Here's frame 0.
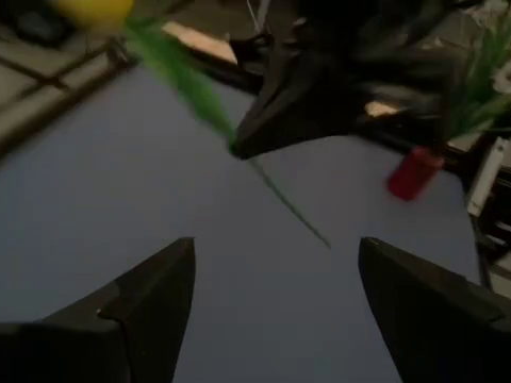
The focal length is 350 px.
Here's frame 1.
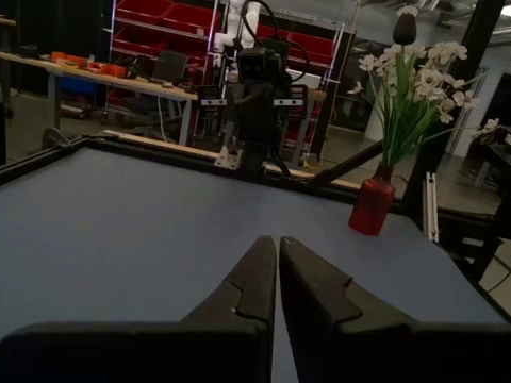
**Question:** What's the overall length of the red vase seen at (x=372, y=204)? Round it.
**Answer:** ~5 inches

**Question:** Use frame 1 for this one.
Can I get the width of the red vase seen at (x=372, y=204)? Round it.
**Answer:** ~2 inches

